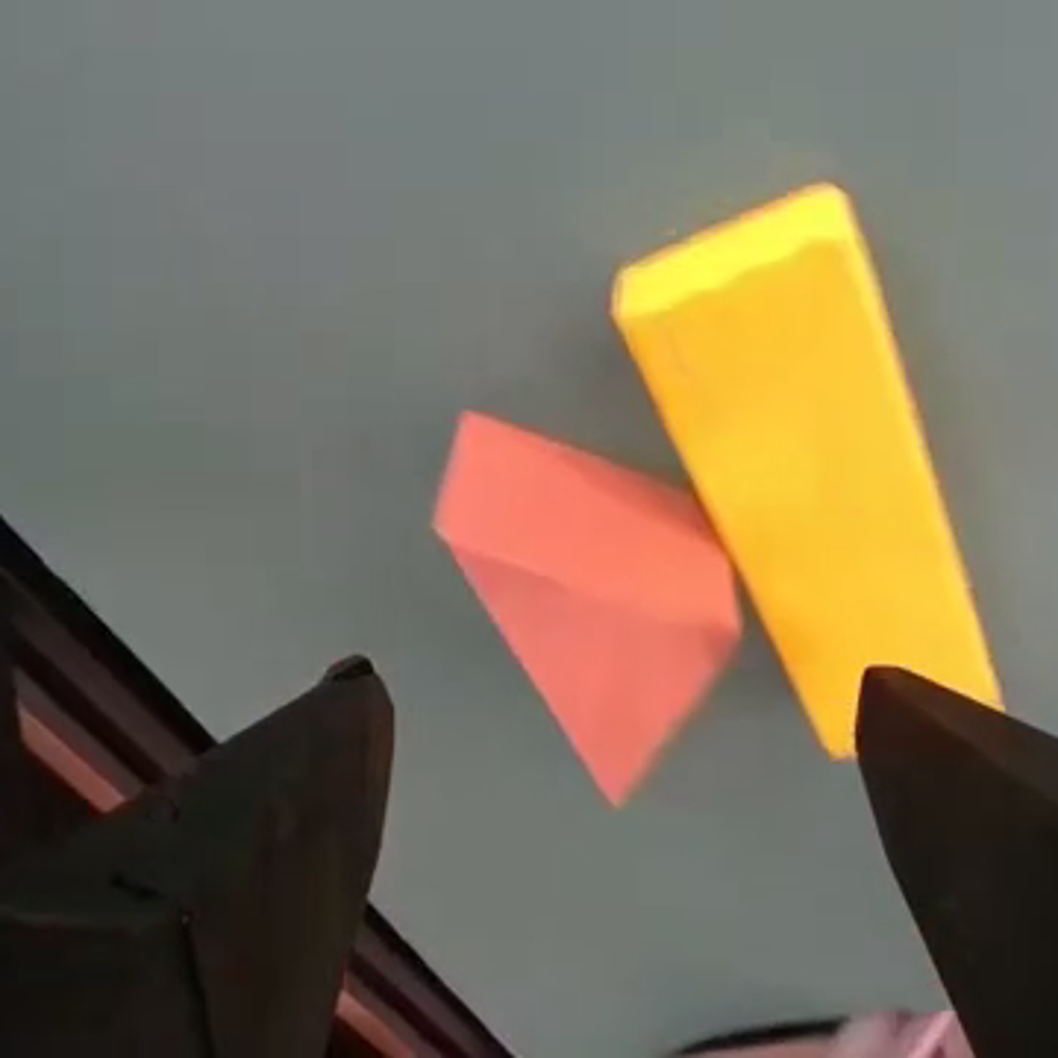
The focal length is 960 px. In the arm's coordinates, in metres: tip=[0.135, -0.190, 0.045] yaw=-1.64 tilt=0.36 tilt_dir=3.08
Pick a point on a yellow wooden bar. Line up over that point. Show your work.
Yellow wooden bar: at (806, 465)
Going straight down, the gripper lands at: (619, 571)
Error right in the picture: about 0.025 m
Error up in the picture: about 0.011 m
Picture right, in the arm's axes = (cos(yaw), sin(yaw)) = (cos(-1.64), sin(-1.64)) = (-0.069, -0.998)
Picture up, in the arm's axes = (-sin(yaw), cos(yaw)) = (0.998, -0.069)
Move = error right * picture right + error up * picture up = 0.025 * (-0.069, -0.998) + 0.011 * (0.998, -0.069) = (0.009, -0.026) m
Target = tip + move = (0.135, -0.190) + (0.009, -0.026) = (0.144, -0.216) m
Distance to move = sqrt(0.009^2 + (-0.026)^2) = 0.028 m
Lined up before the move (within 0.02 m)? 0.028 >= 0.02, so no
